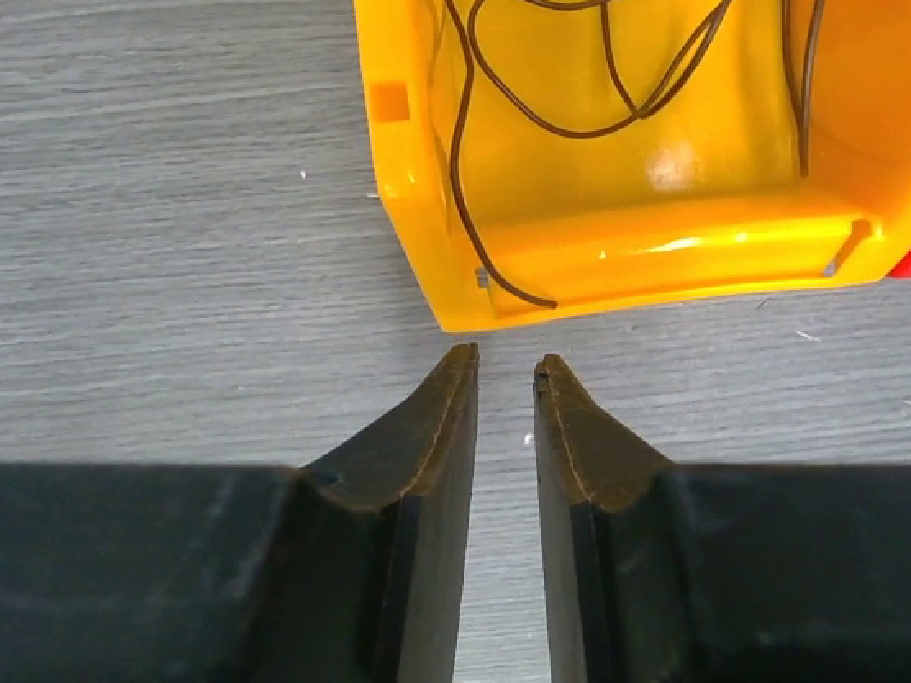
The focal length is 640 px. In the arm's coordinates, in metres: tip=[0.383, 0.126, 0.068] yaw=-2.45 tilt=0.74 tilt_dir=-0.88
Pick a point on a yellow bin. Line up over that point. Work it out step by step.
Yellow bin: at (834, 176)
Spot straight below the gripper: (506, 324)
Gap right in the picture ≈ 0.087 m
Gap up in the picture ≈ 0.045 m
Picture right, in the arm's axes = (cos(yaw), sin(yaw)) = (cos(-2.45), sin(-2.45)) = (-0.770, -0.638)
Picture up, in the arm's axes = (-sin(yaw), cos(yaw)) = (0.638, -0.770)
Move = gap right * picture right + gap up * picture up = 0.087 * (-0.770, -0.638) + 0.045 * (0.638, -0.770) = (-0.038, -0.090) m
Goal = tip + move = (0.383, 0.126) + (-0.038, -0.090) = (0.345, 0.036) m
Distance to move = sqrt((-0.038)^2 + (-0.090)^2) = 0.098 m
Already lined up (within 0.02 m)? 0.098 >= 0.02, so no
